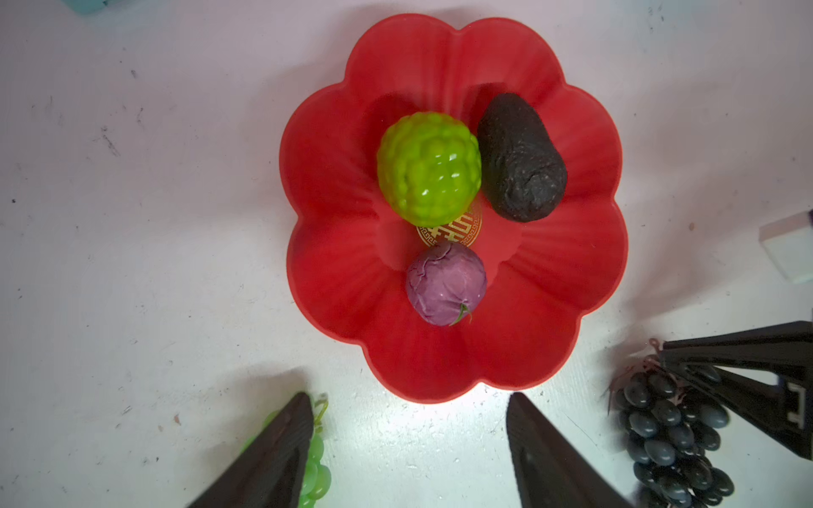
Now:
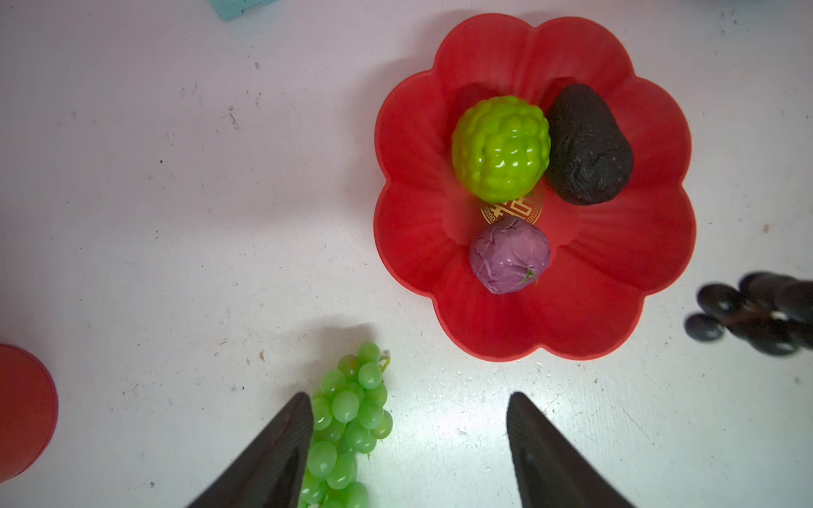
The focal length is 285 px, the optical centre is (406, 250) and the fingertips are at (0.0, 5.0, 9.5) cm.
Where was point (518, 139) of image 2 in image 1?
[442, 166]
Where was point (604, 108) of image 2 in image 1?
[535, 121]
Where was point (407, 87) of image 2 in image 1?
[316, 103]
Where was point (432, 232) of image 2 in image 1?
[364, 262]
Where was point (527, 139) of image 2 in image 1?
[453, 165]
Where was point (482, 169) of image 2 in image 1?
[408, 197]
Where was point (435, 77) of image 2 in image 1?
[349, 89]
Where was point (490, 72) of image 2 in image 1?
[413, 79]
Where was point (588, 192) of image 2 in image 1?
[523, 211]
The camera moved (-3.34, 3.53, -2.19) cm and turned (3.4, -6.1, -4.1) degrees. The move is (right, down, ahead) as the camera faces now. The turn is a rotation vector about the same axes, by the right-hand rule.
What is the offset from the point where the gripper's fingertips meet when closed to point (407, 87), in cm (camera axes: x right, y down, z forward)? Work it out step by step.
Same point in image 1: (316, 103)
Lens distortion: small
Without the rotation = (316, 103) rotated by (-3.4, 6.1, 4.1) degrees = (360, 122)
Disparity in x = 360 - 407 = -47 px
Pixels from centre = 360 - 406 = -46 px
Depth = (focal length · move right - pixels from centre · move ahead) / disparity = (285 · (-3.34) - (-46) · (-2.19)) / (-47) = (-951.9 - 100.74) / (-47) = -1052.64 / (-47) = 22.4 cm
Right of the camera ≈ 0.1 cm
Down from the camera ≈ -12.0 cm
Offset = (right, down, depth) - fingertips = (0.1, -12.0, 22.4) - (0.0, 5.0, 9.5) = (0.1, -17.0, 12.9) cm
Between the fingers? no
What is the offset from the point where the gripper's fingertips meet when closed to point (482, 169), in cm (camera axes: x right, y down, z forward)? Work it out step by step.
Same point in image 1: (408, 197)
Lens distortion: small
Without the rotation = (408, 197) rotated by (-3.4, 6.1, 4.1) degrees = (441, 215)
Disparity in y = 215 - 169 = 46 px
Pixels from centre = 215 - 250 = -35 px
Depth = (focal length · move down - pixels from centre · move ahead) / disparity = (285 · 3.53 - (-35) · (-2.19)) / 46 = (1006.05 - 76.65) / 46 = 929.4 / 46 = 20.2 cm
Right of the camera ≈ 5.4 cm
Down from the camera ≈ -5.4 cm
Offset = (right, down, depth) - fingertips = (5.4, -5.4, 20.2) - (0.0, 5.0, 9.5) = (5.4, -10.4, 10.7) cm
Between the fingers? no
